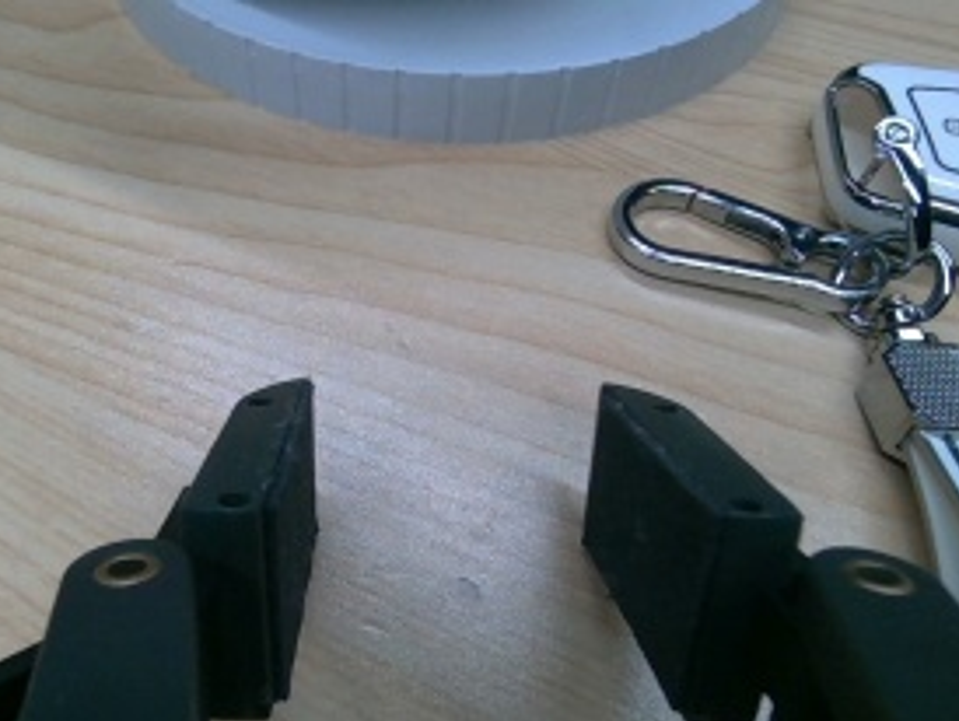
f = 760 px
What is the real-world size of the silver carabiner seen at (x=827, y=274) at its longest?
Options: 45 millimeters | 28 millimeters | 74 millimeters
45 millimeters
